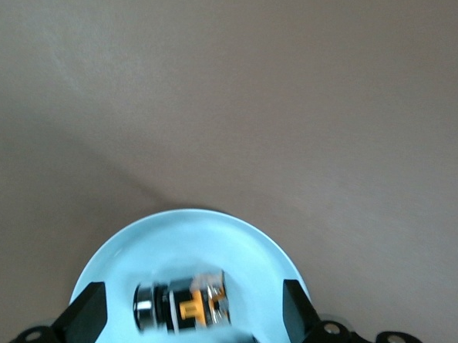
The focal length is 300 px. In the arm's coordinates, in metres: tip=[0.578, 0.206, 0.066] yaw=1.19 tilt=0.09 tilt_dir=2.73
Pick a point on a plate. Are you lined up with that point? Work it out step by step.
Plate: pixel (197, 239)
Going straight down, the gripper lands at: (202, 251)
Offset right in the picture ≈ -0.004 m
Offset up in the picture ≈ 0.010 m
Picture right, in the arm's axes = (cos(yaw), sin(yaw)) = (cos(1.19), sin(1.19)) = (0.372, 0.928)
Picture up, in the arm's axes = (-sin(yaw), cos(yaw)) = (-0.928, 0.372)
Move = offset right × picture right + offset up × picture up = -0.004 × (0.372, 0.928) + 0.010 × (-0.928, 0.372) = (-0.011, 0.000) m
New position = tip + move = (0.578, 0.206) + (-0.011, 0.000) = (0.567, 0.206) m
Length of the move = √((-0.011)² + 0.000²) = 0.011 m
Lined up (within 0.02 m)? 0.011 < 0.02, so yes
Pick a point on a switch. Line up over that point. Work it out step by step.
Switch: pixel (185, 307)
Going straight down, the gripper lands at: (202, 251)
Offset right in the picture ≈ -0.012 m
Offset up in the picture ≈ -0.030 m
Picture right, in the arm's axes = (cos(yaw), sin(yaw)) = (cos(1.19), sin(1.19)) = (0.372, 0.928)
Picture up, in the arm's axes = (-sin(yaw), cos(yaw)) = (-0.928, 0.372)
Move = offset right × picture right + offset up × picture up = -0.012 × (0.372, 0.928) + (-0.030) × (-0.928, 0.372) = (0.023, -0.022) m
New position = tip + move = (0.578, 0.206) + (0.023, -0.022) = (0.601, 0.184) m
Length of the move = √(0.023² + (-0.022)²) = 0.032 m
Lined up to begin with (within 0.02 m)? 0.032 ≥ 0.02, so no
